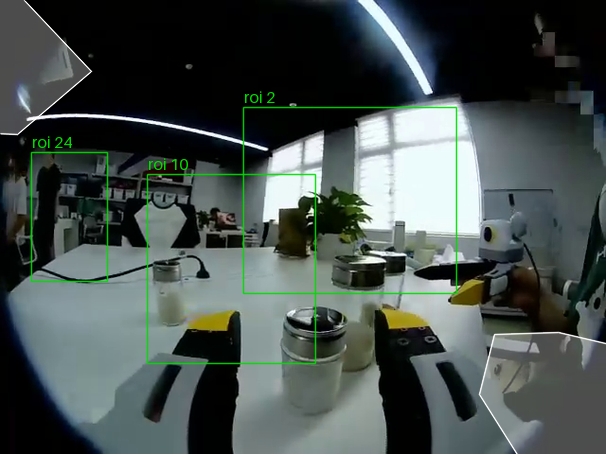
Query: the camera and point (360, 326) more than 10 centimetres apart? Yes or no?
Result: Yes
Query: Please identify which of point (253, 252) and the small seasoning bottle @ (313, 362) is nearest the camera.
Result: small seasoning bottle @ (313, 362)
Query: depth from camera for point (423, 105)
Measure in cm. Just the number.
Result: 198
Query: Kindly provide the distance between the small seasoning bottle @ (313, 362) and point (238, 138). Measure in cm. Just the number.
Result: 407
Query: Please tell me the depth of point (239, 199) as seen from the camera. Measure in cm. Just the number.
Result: 509
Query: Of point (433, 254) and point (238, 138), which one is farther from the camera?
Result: point (238, 138)
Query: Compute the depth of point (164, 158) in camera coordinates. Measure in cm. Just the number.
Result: 374
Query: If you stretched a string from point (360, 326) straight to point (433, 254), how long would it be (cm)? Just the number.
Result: 74
